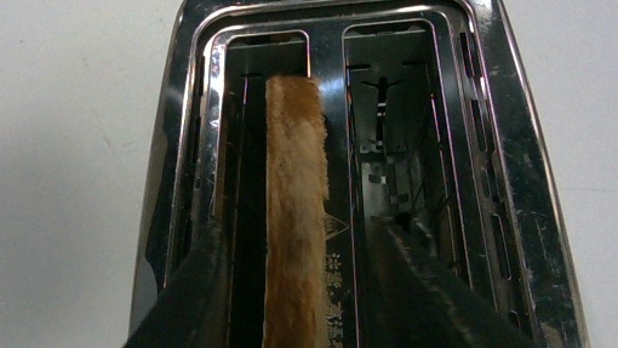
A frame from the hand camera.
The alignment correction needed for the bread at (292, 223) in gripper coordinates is 0.01m right and 0.04m down.
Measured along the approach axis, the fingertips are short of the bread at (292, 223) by 0.04m.
